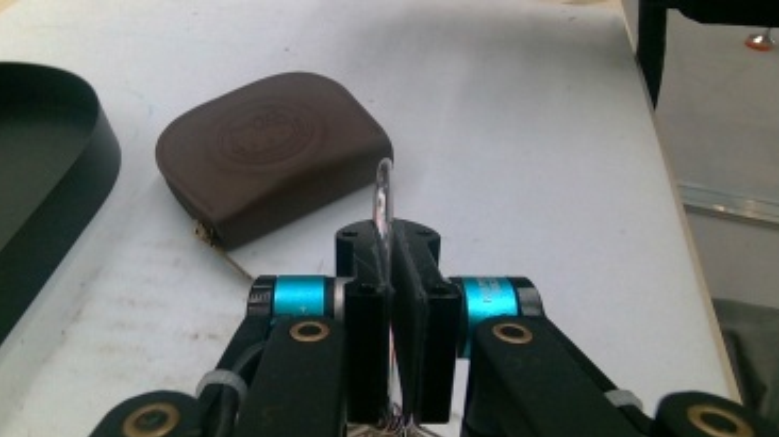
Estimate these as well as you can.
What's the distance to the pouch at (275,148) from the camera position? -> 0.221 m.
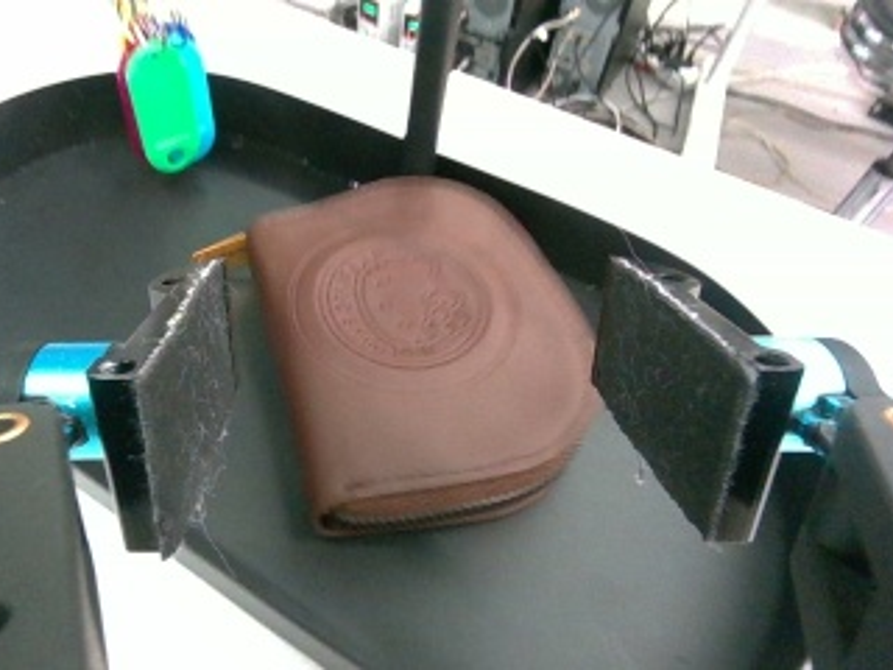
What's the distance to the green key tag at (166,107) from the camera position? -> 0.211 m.
